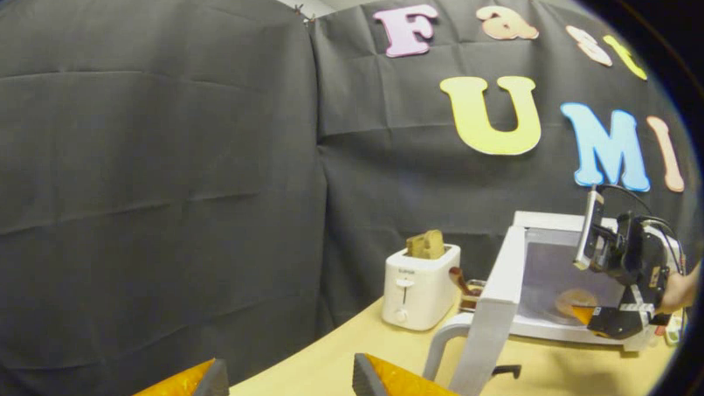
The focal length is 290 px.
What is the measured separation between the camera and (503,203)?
85.1 centimetres

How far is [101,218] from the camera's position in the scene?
44.4 cm

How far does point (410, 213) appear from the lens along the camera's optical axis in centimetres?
99.2

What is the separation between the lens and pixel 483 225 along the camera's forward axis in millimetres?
881

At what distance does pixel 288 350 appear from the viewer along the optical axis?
0.870 m

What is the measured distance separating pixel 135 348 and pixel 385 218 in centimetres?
94.4

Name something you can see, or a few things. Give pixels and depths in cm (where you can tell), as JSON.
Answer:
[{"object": "white toaster", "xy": [419, 288], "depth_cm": 57.4}, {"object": "microwave oven", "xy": [545, 281]}]

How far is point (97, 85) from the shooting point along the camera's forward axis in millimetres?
424

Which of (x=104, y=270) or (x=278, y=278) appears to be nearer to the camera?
(x=104, y=270)

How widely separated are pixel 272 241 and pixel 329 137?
0.528 metres

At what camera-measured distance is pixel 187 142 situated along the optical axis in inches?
25.53

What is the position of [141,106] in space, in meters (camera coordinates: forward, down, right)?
(0.535, -0.301, -0.514)

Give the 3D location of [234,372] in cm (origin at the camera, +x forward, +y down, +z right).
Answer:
(67.3, 63.9, -35.4)

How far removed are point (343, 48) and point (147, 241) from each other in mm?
1171

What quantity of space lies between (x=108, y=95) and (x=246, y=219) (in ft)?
1.904

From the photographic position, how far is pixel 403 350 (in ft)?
1.618

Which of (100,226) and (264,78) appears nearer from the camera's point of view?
(100,226)

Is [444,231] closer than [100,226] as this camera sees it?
No
